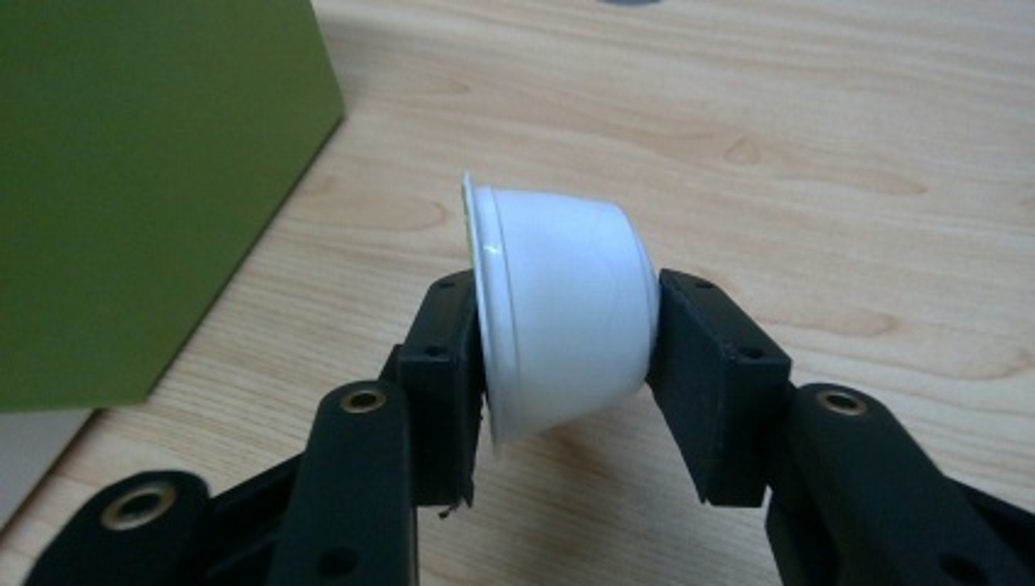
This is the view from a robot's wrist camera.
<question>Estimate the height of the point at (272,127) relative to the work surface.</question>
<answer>2.3 centimeters</answer>
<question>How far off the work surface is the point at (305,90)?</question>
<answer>2.3 centimeters</answer>
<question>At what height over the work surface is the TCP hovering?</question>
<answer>3.3 centimeters</answer>
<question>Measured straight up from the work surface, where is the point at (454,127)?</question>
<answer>0.0 centimeters</answer>
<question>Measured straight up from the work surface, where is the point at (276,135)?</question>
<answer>2.0 centimeters</answer>
